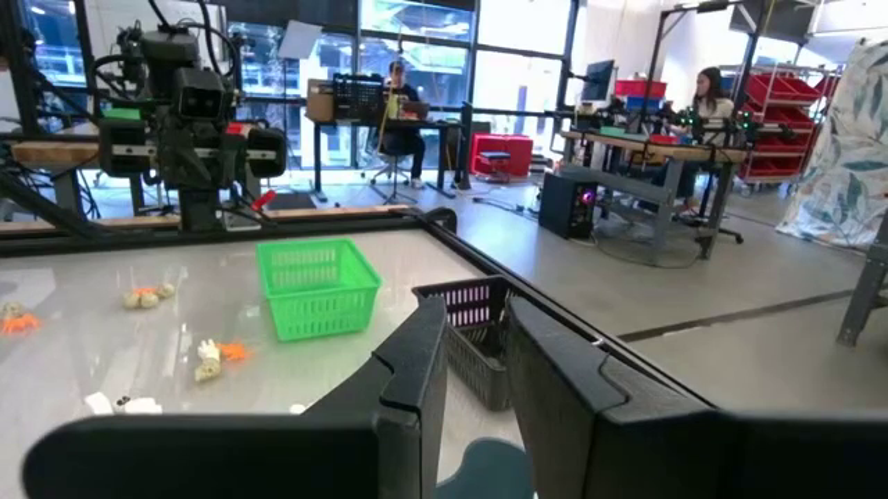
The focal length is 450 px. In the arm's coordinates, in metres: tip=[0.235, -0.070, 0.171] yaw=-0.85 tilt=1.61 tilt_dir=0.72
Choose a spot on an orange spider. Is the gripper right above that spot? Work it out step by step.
Orange spider: pixel (236, 352)
Spot straight below the gripper: below the picture
Error right in the picture ~ -0.171 m
Error up in the picture ~ 0.241 m
Picture right, in the arm's axes = (cos(yaw), sin(yaw)) = (cos(-0.85), sin(-0.85)) = (0.660, -0.751)
Picture up, in the arm's axes = (-sin(yaw), cos(yaw)) = (0.751, 0.660)
Move = error right * picture right + error up * picture up = -0.171 * (0.660, -0.751) + 0.241 * (0.751, 0.660) = (0.068, 0.287) m
Target = tip + move = (0.235, -0.070) + (0.068, 0.287) = (0.303, 0.217) m
Distance to move = sqrt(0.068**2 + 0.287**2) = 0.295 m
Lined up (within 0.02 m)? 0.295 >= 0.02, so no
